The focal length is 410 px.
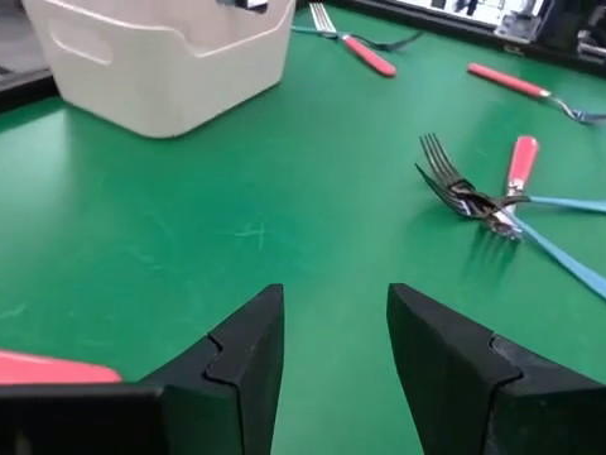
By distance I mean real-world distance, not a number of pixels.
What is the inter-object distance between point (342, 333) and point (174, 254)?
0.099 meters

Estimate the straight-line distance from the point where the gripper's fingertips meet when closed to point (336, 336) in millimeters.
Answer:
91

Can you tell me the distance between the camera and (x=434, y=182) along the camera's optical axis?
0.279 metres

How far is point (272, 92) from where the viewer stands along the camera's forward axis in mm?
393

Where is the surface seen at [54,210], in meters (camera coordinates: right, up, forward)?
(-0.145, 0.010, 0.236)

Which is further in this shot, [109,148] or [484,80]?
[484,80]

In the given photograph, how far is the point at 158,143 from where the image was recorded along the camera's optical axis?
304 millimetres

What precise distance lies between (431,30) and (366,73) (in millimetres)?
238

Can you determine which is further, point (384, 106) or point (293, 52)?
point (293, 52)

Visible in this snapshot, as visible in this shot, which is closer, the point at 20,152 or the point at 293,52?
the point at 20,152

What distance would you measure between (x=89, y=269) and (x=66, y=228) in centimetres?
3.8

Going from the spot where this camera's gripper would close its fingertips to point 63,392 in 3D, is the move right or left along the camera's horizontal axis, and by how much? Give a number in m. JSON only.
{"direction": "left", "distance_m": 0.030}

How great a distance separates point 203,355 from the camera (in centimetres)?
6.7

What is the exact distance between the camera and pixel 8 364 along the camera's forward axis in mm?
154

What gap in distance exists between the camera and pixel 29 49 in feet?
8.100

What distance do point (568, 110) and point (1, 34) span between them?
3267 millimetres

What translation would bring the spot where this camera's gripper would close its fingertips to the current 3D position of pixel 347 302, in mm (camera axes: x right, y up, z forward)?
(14, -19, 101)

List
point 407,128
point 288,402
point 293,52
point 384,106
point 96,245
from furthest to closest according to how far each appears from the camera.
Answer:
point 293,52, point 384,106, point 407,128, point 96,245, point 288,402

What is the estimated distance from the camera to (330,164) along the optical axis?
0.309m

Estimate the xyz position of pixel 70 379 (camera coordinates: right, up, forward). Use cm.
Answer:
(-8.9, -5.8, 15.4)

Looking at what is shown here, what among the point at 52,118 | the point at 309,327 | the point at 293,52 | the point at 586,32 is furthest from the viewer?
the point at 586,32

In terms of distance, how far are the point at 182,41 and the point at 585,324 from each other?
293 millimetres

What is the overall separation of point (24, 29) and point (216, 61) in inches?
127.05

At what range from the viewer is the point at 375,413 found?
0.168 meters

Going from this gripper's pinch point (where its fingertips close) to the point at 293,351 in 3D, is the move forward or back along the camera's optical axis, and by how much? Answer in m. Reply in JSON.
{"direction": "forward", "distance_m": 0.076}

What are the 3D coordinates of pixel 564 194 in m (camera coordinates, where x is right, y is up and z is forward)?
(0.202, 0.026, 0.316)

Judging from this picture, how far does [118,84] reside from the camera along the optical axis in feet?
0.936
